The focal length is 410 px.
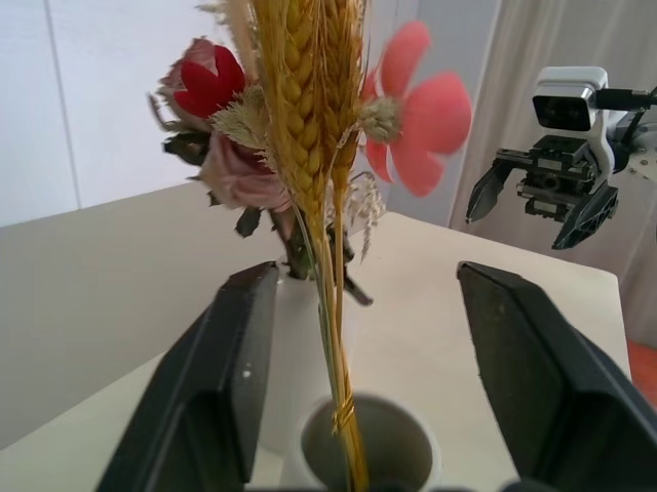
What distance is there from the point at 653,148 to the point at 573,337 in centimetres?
36.6

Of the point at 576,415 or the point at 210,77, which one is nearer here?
the point at 576,415

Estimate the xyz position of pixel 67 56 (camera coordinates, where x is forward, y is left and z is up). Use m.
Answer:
(0.564, 0.377, 0.280)

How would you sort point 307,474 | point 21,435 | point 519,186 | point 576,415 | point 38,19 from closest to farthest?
point 576,415 < point 307,474 < point 21,435 < point 519,186 < point 38,19

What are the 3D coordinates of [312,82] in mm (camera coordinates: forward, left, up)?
(117, 5, 49)

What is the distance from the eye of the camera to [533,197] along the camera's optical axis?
350 millimetres

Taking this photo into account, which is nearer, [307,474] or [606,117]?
[307,474]

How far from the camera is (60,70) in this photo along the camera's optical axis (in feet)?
1.838

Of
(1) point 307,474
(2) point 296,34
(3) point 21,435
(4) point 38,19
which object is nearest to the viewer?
(2) point 296,34

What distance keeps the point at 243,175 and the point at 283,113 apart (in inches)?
2.09

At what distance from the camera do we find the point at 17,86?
52.4cm

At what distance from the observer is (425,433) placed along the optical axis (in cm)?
15.7

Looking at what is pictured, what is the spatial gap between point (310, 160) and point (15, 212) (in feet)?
2.063

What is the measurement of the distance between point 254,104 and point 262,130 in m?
0.010

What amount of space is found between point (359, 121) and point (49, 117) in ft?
2.059

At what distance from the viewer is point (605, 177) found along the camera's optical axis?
0.323 m

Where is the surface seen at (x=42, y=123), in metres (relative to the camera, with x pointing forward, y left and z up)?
(0.562, 0.411, 0.183)

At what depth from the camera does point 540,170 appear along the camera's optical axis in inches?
13.14

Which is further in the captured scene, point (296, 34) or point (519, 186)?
point (519, 186)

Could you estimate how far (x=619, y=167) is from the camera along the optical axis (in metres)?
0.338

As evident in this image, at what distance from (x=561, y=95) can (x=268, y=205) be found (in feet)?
0.822

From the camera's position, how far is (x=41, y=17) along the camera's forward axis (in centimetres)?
52.4

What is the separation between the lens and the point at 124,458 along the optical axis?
0.189 feet
